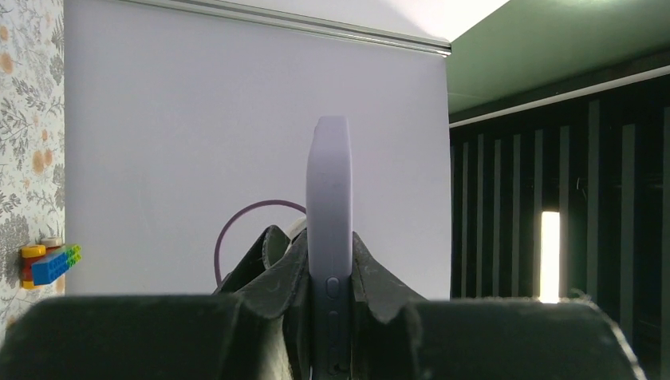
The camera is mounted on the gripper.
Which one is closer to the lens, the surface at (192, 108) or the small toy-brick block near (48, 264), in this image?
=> The small toy-brick block near (48, 264)
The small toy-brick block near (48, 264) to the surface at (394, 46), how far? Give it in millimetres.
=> 895 millimetres
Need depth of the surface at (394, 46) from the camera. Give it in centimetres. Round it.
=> 95 centimetres
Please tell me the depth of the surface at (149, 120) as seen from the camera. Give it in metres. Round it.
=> 0.75 metres
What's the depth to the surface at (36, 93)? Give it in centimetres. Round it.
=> 56 centimetres
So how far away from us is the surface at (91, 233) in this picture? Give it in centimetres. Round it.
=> 71 centimetres
